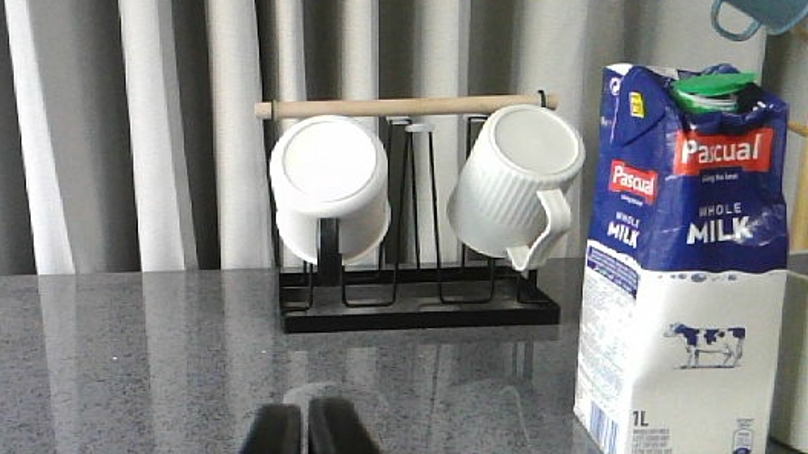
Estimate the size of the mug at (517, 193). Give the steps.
Actual span: about 11.6 cm
Endpoints: (489, 255), (554, 113)
Span in the image = sqrt((554 - 489)^2 + (255 - 113)^2) = 156 px
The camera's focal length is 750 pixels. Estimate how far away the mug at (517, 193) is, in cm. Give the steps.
Depth = focal length * actual span / span in the image = 750 * 11.6 / 156 = 55.8 cm
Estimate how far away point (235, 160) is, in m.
0.738
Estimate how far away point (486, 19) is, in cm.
75.4
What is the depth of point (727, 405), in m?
0.366
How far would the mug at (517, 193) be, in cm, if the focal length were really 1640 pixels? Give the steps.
Depth = focal length * actual span / span in the image = 1640 * 11.6 / 156 = 121.9 cm
